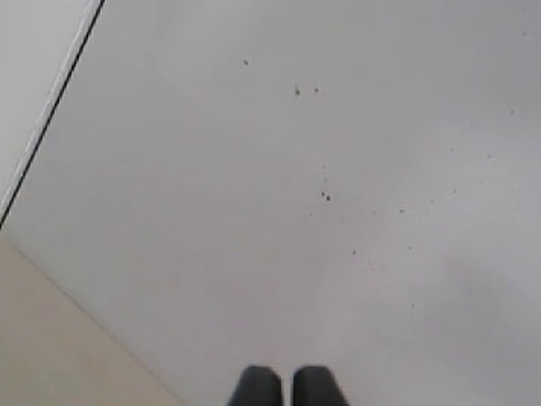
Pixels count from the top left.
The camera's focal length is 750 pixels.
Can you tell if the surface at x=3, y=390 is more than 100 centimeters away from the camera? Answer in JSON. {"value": false}
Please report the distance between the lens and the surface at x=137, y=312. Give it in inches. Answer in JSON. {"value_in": 39.3}
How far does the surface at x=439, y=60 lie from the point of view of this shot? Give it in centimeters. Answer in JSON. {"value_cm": 79.5}
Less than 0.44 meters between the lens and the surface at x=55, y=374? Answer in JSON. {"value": false}
